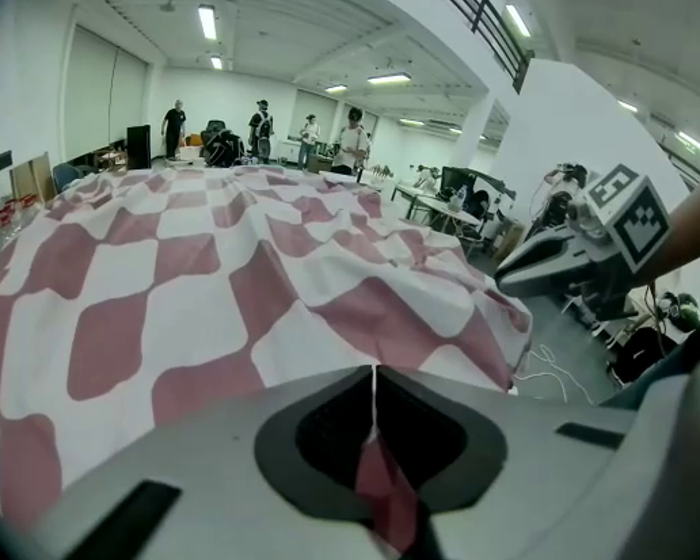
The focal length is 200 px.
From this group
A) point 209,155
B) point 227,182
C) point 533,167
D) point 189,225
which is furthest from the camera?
point 533,167

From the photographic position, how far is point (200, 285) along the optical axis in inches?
6.25

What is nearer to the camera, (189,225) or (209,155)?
(189,225)

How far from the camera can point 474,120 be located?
222.1 cm

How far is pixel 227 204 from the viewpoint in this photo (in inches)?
11.71

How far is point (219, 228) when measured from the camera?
237mm

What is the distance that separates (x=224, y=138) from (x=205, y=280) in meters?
1.869

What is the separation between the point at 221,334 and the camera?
0.433 feet

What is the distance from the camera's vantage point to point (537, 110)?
1.896 m

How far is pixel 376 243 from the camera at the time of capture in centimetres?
31.1

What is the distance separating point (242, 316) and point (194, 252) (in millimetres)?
104

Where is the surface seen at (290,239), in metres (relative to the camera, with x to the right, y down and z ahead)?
(-0.075, -0.051, 0.253)

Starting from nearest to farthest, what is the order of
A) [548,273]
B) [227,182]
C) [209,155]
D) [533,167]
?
1. [548,273]
2. [227,182]
3. [209,155]
4. [533,167]

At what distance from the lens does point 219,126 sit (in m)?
2.662

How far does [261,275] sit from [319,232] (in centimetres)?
12.5

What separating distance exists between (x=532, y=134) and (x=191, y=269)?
437.3 cm

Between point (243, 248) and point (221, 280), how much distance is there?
54 mm

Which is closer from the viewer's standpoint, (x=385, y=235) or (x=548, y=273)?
(x=548, y=273)

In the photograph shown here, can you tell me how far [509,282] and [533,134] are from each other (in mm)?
4155

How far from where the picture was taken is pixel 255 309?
159 mm

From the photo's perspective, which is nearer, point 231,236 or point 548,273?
point 548,273

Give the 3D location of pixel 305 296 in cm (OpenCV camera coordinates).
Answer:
(-4.0, 1.5, 18.6)

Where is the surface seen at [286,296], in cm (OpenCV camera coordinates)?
(-5.5, 1.4, 17.6)
